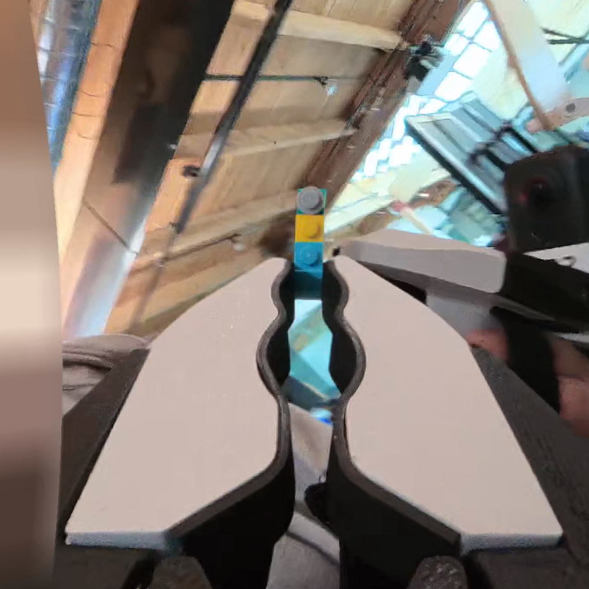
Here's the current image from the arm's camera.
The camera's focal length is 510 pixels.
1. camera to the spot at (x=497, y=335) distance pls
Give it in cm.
Roughly 17.6 cm
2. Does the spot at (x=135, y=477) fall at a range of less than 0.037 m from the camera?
No
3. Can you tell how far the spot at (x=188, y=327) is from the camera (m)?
Roughly 0.101 m
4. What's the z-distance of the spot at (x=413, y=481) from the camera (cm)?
Roughly 7.0 cm
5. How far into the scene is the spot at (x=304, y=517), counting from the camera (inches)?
Roughly 13.1 in
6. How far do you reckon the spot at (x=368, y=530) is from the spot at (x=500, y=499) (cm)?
Roughly 1.8 cm
